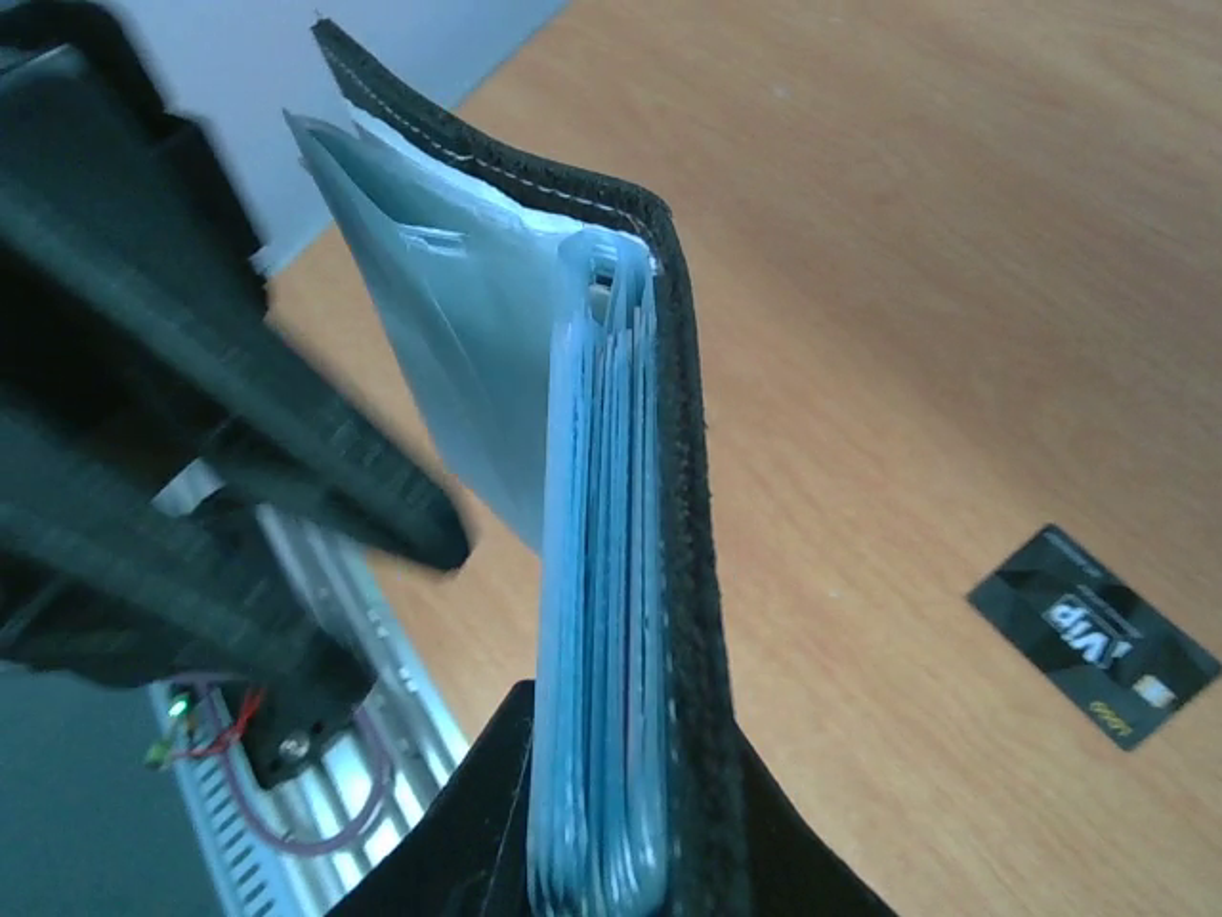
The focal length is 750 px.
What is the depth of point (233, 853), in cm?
43.0
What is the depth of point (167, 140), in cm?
13.1
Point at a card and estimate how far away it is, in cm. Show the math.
Location: (1131, 669)
Edge pixels: (1051, 679), (1135, 590)
Apparent span = sqrt((1135 - 1051)^2 + (679 - 590)^2) = 122 px
Actual span: about 5.3 cm
Distance from the camera = focal length * actual span / apparent span = 750 * 5.3 / 122 = 32.6 cm
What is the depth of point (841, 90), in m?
0.459
